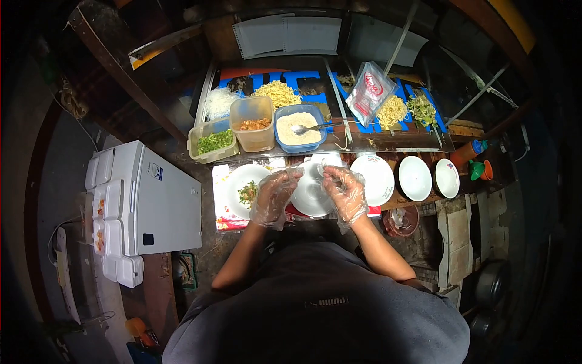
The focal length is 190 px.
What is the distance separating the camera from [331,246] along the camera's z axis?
0.41 m

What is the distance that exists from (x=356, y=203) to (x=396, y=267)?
0.18 metres

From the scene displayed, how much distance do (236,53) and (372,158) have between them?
0.60 m

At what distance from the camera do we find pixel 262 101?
1.575 ft

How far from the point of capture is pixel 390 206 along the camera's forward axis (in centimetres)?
57.5

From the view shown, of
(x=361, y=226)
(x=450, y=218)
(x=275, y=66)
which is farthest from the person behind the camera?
(x=450, y=218)

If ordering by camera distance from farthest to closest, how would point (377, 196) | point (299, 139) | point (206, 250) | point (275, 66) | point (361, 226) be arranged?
1. point (206, 250)
2. point (275, 66)
3. point (377, 196)
4. point (299, 139)
5. point (361, 226)

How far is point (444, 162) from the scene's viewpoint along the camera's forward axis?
1.808 ft

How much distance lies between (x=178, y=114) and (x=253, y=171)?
28.1cm

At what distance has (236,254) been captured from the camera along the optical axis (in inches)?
14.41

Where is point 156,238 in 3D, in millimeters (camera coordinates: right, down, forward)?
(-686, 313, 784)

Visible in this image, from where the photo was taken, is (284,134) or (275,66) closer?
(284,134)

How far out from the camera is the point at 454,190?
1.725 ft

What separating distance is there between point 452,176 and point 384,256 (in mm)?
544

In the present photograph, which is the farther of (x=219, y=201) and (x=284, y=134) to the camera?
(x=219, y=201)

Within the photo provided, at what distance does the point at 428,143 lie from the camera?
48.2 centimetres

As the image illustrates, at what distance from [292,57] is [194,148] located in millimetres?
496

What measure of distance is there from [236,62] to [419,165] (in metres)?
0.78

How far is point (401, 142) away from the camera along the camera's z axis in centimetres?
48.2

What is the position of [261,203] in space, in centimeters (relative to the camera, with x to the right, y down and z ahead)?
(-5.0, 4.9, 37.6)

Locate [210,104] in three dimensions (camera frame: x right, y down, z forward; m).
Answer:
(-0.222, -0.218, 0.484)

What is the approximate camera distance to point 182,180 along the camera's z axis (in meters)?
1.17

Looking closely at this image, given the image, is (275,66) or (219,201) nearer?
(219,201)
